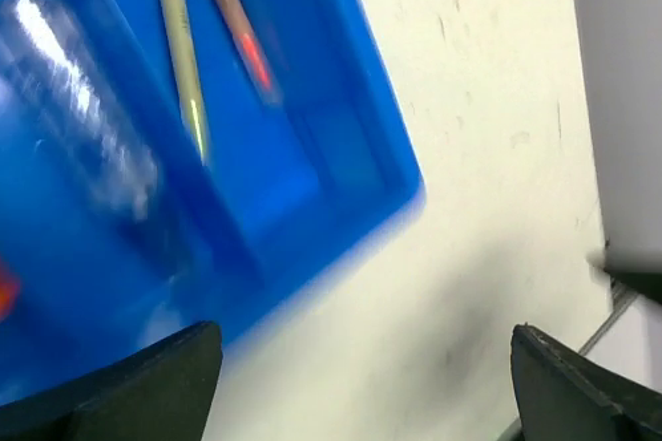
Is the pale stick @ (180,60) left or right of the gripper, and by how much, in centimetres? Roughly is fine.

10 cm left.

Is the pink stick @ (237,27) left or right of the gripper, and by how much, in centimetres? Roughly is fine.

8 cm left.

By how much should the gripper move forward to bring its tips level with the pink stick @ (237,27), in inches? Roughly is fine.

Still 8 in.

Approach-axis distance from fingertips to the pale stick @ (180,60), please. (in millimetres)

About 170 mm along the axis.

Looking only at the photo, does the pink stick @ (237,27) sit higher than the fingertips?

Yes.

